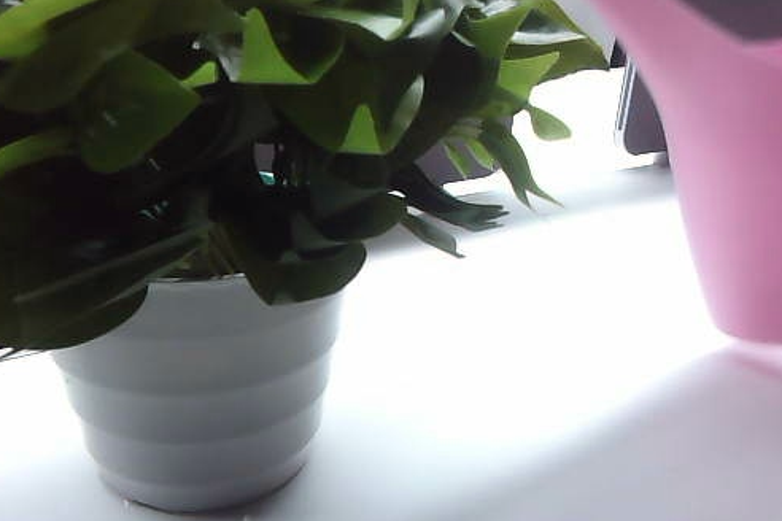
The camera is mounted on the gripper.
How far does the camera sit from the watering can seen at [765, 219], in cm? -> It's roughly 42.8 centimetres from the lens.
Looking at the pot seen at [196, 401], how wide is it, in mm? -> I'd say 123 millimetres.
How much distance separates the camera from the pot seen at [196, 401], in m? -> That's 0.311 metres.
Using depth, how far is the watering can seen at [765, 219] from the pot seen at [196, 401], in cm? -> Around 34.1 centimetres.
